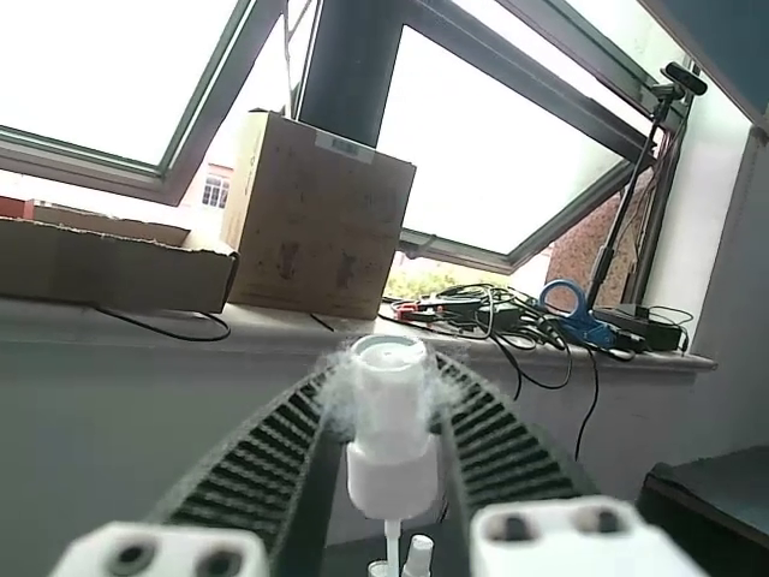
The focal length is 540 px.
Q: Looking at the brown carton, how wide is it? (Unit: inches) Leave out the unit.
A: 7.7
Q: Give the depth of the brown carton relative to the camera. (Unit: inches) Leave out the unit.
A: 22.8
